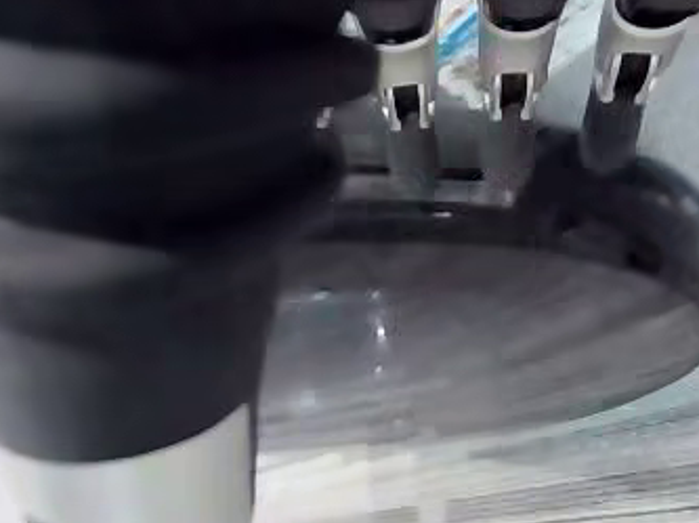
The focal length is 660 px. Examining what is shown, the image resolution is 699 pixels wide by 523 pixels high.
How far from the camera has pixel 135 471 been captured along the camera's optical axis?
0.249 feet

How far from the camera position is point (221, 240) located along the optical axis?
0.064 meters

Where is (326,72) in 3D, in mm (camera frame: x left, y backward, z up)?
(2, -63, 17)

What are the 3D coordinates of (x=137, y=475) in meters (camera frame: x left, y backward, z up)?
(0.024, -0.076, -0.024)

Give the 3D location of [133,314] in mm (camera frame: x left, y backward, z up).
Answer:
(20, -64, -5)

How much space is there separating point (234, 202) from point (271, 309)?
0.021 metres

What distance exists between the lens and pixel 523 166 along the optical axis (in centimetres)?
17.7

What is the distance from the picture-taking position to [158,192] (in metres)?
0.060

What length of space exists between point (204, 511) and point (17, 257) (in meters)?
0.041

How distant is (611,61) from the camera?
0.433ft

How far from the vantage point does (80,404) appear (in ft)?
0.230

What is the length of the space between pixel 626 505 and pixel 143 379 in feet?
2.046

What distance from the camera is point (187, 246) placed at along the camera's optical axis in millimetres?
63

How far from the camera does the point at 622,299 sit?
271mm

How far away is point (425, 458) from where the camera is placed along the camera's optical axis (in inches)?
30.47

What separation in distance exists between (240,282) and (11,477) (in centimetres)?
3.9
